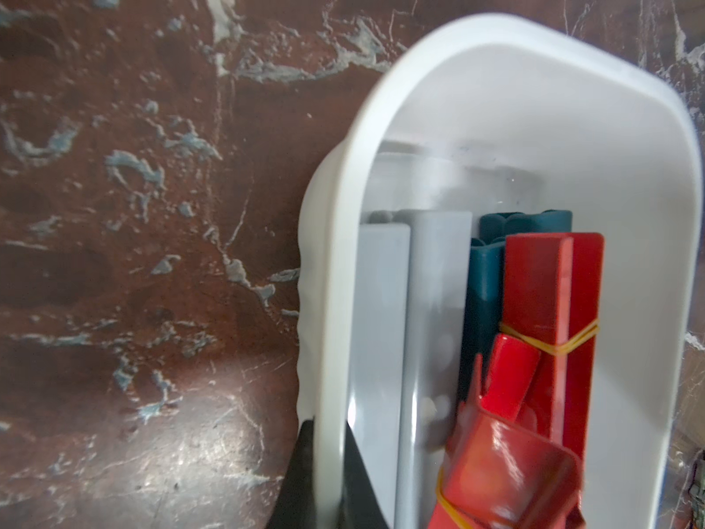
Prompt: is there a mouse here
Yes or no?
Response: No.

Prompt: distance from the storage box located at (497, 54) to the spot at (602, 128)?
Response: Around 8 centimeters.

Prompt: what's the real distance the spot at (565, 476) to the spot at (255, 256)
Response: Around 12 centimeters.

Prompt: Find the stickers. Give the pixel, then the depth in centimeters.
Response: Stickers not found.

